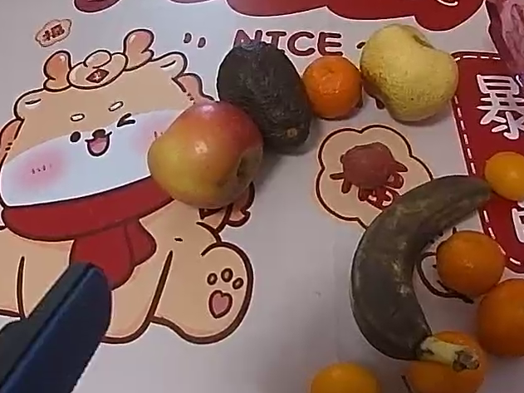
If the apple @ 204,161 and the small orange @ 509,326 traded places in a tray, with the apple moving to where the small orange @ 509,326 is, which way in the image would the apple move, left or right?
=> right
Which vertical rule-of-thirds line is the small orange @ 509,326 farther from: left or right?
=> left
